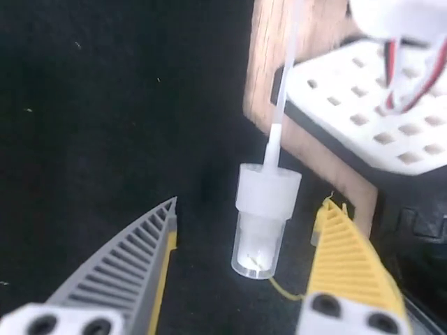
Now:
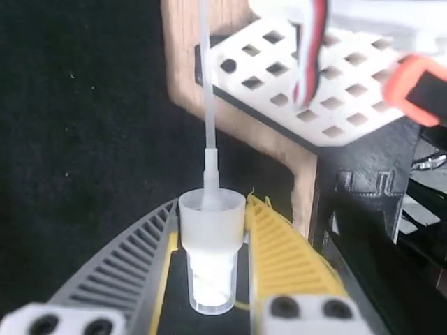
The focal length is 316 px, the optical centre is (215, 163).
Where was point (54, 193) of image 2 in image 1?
[102, 188]
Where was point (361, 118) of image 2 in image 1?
[436, 151]
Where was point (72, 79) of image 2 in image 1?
[153, 79]
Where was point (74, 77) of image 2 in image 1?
[155, 77]
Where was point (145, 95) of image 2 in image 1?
[218, 104]
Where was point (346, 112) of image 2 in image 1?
[424, 140]
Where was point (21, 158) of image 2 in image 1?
[80, 147]
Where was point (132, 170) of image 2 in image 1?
[188, 176]
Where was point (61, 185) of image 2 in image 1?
[112, 180]
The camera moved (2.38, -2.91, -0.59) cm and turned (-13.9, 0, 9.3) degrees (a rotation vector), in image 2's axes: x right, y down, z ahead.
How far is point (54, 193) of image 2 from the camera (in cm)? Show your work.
Match in image 1: (102, 188)
Lens distortion: small
Without the rotation = (102, 188) rotated by (13.9, 0, -9.3) degrees = (101, 129)
Disparity in y = 129 - 193 = -64 px
Pixels from centre = 129 - 163 = -34 px
Depth = (focal length * move down - pixels from centre * move ahead) / disparity = (316 * (-2.91) - (-34) * (-0.59)) / (-64) = (-919.56 - 20.06) / (-64) = -939.62 / (-64) = 14.7 cm
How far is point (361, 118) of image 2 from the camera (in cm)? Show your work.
Match in image 1: (436, 151)
Lens distortion: small
Without the rotation = (436, 151) rotated by (13.9, 0, -9.3) degrees = (437, 34)
Disparity in y = 34 - 118 = -84 px
Pixels from centre = 34 - 163 = -129 px
Depth = (focal length * move down - pixels from centre * move ahead) / disparity = (316 * (-2.91) - (-129) * (-0.59)) / (-84) = (-919.56 - 76.11) / (-84) = -995.67 / (-84) = 11.9 cm
